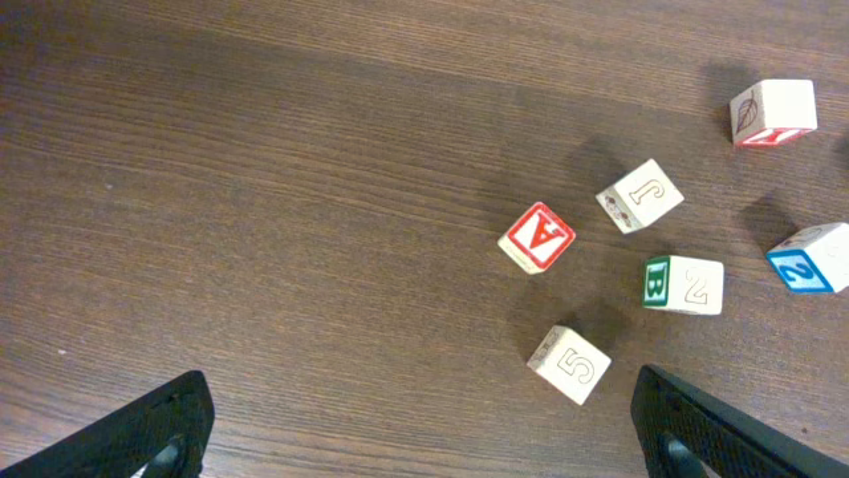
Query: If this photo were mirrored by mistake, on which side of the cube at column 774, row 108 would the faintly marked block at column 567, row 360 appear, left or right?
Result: Right
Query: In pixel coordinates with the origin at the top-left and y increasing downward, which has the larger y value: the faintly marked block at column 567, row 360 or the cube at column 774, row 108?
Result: The faintly marked block
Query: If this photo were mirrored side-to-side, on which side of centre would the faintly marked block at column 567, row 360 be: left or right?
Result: Left
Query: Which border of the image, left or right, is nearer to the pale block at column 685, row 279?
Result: Right
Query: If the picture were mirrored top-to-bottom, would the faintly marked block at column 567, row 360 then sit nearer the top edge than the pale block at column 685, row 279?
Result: Yes
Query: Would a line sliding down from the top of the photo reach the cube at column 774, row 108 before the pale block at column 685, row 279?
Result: Yes
